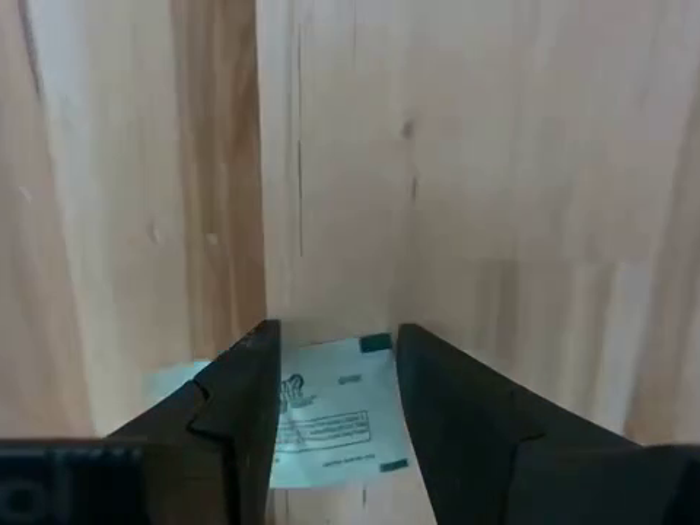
Prompt: Does the direction the gripper faces take it within 3.9 centimeters of the Stevia sachet?
Response: yes

Prompt: The Stevia sachet is how far from the camera? Answer in a sentence.
Response: The Stevia sachet lies at roughly 12.2 centimeters from the camera.

